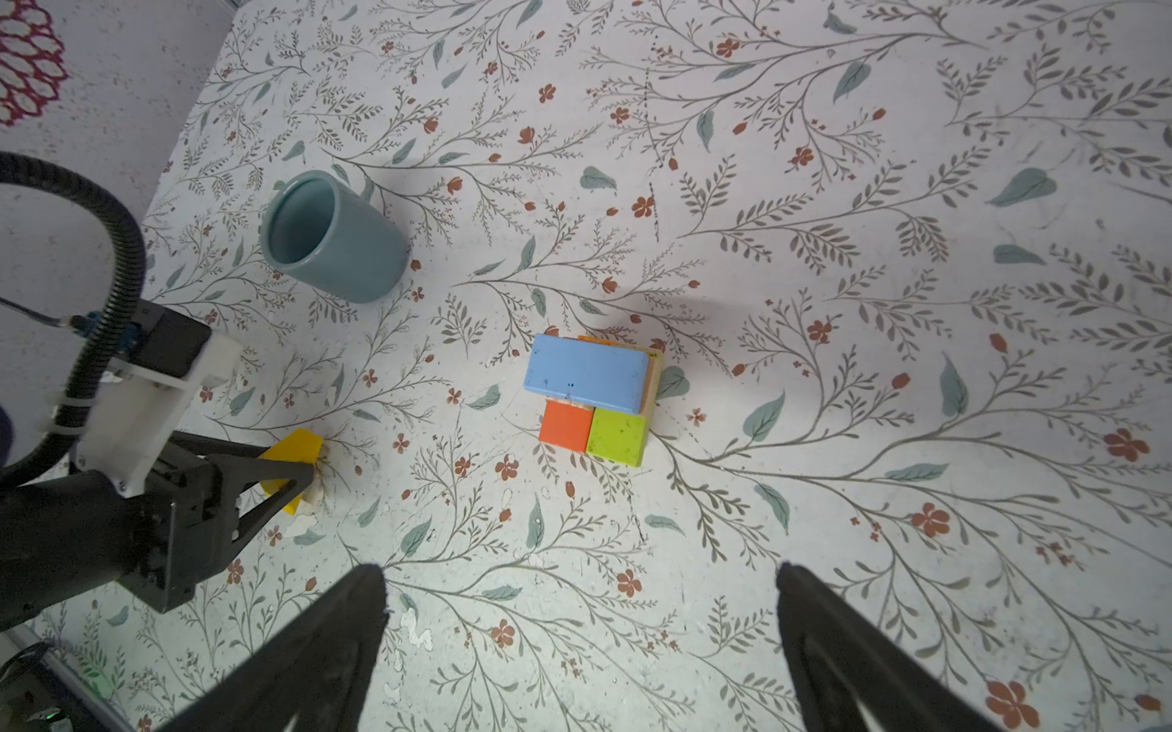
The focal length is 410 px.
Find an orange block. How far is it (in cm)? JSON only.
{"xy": [567, 420], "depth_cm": 23.4}
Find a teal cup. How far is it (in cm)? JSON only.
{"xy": [331, 242], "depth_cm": 28.6}
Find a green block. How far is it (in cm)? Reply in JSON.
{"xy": [616, 443], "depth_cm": 22.3}
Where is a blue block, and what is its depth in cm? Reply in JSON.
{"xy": [583, 372], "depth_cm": 20.6}
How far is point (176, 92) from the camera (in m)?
0.56
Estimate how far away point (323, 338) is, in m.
0.37
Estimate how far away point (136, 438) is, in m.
0.22
